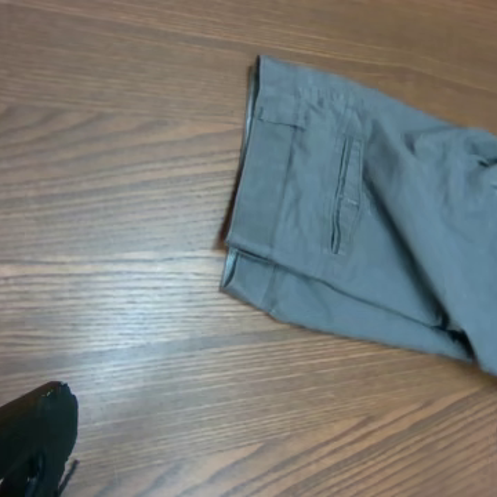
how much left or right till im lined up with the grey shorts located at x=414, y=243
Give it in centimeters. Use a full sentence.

The off-center distance of the grey shorts located at x=414, y=243 from the gripper centerline is 12.9 centimeters to the right.

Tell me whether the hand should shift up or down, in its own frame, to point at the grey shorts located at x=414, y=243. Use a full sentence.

In the gripper's frame, the vertical direction toward the grey shorts located at x=414, y=243 is down.

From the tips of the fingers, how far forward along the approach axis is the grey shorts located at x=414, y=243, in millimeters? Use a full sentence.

Along where the gripper points, the separation between its tips and the grey shorts located at x=414, y=243 is 353 millimeters.

